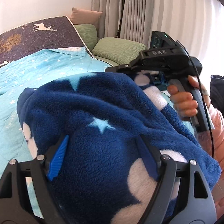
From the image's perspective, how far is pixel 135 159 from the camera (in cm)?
9.2

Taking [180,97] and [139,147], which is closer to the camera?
[139,147]

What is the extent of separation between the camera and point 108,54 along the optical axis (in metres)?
0.882

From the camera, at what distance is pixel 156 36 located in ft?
0.518

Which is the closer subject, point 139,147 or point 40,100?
point 139,147

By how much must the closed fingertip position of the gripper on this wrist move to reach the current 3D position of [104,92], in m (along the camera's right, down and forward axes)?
(0.001, -0.057, 0.000)

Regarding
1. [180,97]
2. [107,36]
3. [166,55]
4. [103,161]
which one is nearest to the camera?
[103,161]

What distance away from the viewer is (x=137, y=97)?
0.442 ft

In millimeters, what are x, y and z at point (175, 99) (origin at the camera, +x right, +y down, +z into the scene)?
(107, -21, 155)

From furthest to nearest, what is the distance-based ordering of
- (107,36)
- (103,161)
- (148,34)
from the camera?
(107,36) > (148,34) > (103,161)

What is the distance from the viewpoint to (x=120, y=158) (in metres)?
0.092

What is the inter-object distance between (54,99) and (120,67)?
108mm

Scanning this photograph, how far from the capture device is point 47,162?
6.2 centimetres

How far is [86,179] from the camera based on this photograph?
78 mm

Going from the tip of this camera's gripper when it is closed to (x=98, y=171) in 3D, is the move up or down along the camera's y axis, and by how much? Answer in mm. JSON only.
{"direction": "down", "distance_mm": 19}

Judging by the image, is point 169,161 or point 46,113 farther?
point 46,113

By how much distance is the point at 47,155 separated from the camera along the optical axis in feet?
0.226

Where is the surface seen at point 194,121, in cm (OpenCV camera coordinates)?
(13.3, 1.6, 13.2)

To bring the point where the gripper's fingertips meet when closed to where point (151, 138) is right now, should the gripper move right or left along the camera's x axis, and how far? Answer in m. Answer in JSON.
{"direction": "right", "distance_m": 0.057}

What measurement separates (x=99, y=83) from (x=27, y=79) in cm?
59.5

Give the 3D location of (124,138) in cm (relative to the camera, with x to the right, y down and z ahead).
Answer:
(1.4, 2.8, 11.0)

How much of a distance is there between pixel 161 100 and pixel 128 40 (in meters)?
0.958

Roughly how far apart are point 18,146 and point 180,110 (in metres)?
0.307

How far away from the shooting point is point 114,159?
0.294 feet

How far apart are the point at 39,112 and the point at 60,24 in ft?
3.706

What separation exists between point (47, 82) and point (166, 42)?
0.404 metres

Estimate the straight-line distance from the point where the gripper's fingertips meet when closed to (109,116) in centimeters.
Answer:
3.1
